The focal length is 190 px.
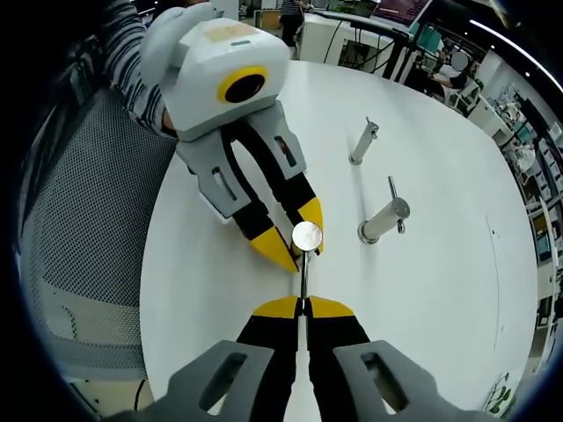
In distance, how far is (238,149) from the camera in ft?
0.73

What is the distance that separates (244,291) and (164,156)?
0.23m

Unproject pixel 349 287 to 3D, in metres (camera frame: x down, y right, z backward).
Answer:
(0.071, 0.055, -0.165)

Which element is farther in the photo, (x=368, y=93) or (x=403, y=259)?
(x=368, y=93)

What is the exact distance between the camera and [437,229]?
0.20m

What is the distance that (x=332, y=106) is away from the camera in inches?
10.99

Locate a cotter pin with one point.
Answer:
[303,277]

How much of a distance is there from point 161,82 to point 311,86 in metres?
0.32

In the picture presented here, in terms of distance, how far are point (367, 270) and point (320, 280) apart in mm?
50

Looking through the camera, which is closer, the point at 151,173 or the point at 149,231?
the point at 149,231

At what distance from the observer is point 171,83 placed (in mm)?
62

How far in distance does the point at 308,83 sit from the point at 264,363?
16.43 inches

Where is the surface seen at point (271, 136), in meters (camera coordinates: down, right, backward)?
(-0.058, -0.016, -0.129)

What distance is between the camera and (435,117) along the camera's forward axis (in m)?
0.34

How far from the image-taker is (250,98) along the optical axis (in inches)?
3.59

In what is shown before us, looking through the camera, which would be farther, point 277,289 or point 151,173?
point 151,173

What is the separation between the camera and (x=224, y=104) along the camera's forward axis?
3.23 inches

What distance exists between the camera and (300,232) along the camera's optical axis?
0.380 feet
